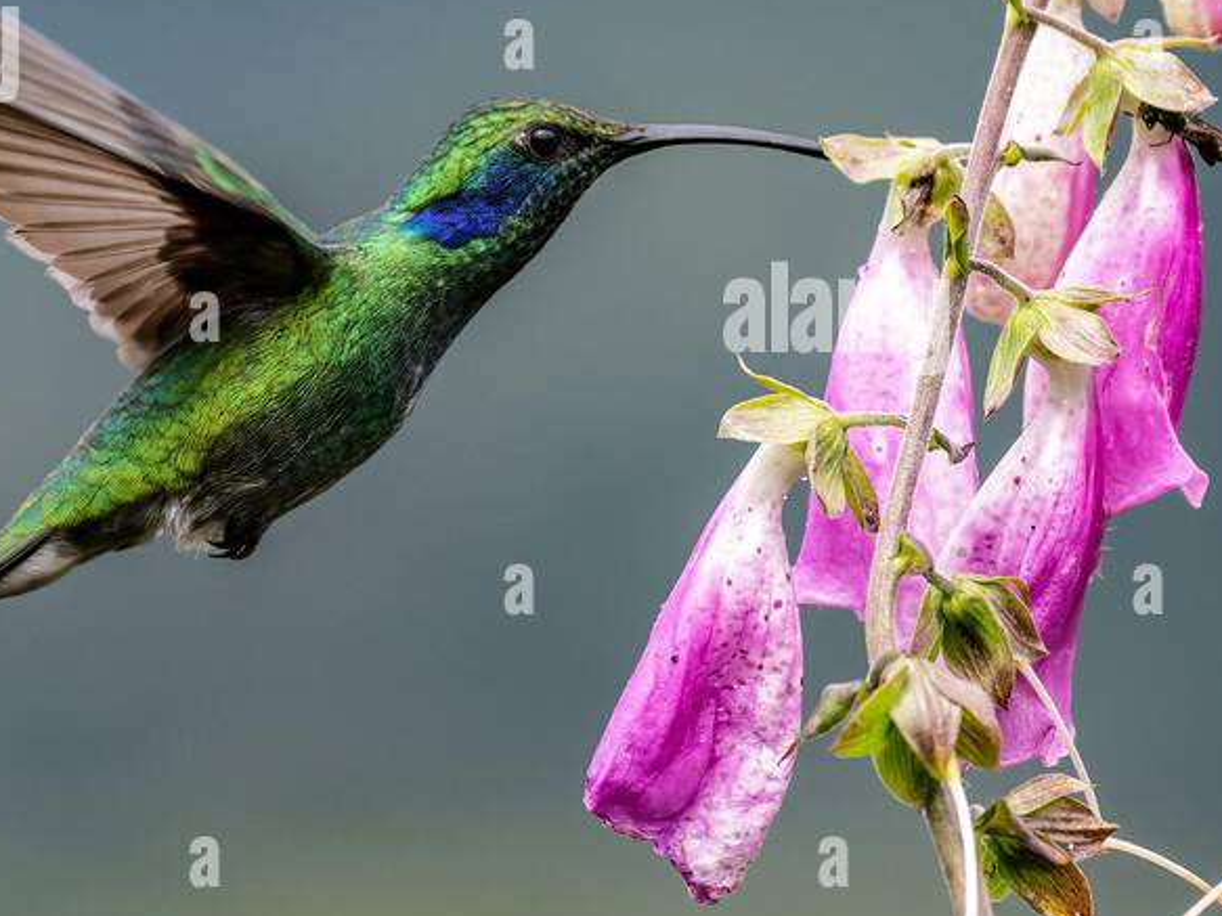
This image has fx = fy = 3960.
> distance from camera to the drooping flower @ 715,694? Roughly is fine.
382mm.
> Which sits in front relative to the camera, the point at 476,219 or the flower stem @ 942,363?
The flower stem @ 942,363.
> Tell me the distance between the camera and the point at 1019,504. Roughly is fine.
379mm.
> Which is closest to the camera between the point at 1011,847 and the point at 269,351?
The point at 1011,847.
